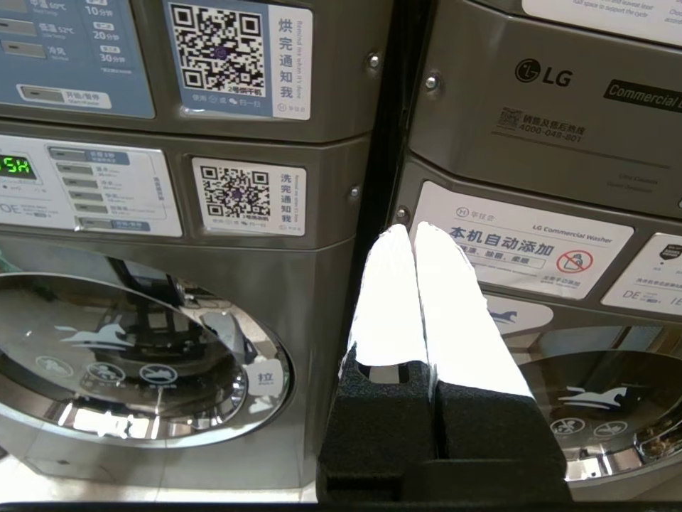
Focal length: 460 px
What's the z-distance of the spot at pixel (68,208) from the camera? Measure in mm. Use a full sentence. The distance between the lens and the spot at pixel (68,208) is 455 millimeters.
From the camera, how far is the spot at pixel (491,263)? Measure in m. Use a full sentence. Measured from the camera, the spot at pixel (491,263) is 0.45 meters away.
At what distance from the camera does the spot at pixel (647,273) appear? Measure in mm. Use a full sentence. The distance between the lens and the spot at pixel (647,273) is 435 millimeters.
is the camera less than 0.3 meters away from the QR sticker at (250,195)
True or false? false
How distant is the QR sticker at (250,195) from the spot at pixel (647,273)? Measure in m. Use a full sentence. The estimated distance from the QR sticker at (250,195) to the spot at pixel (647,273) is 0.40 meters.
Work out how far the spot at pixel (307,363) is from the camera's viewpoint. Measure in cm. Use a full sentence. The spot at pixel (307,363) sits 69 centimeters from the camera.
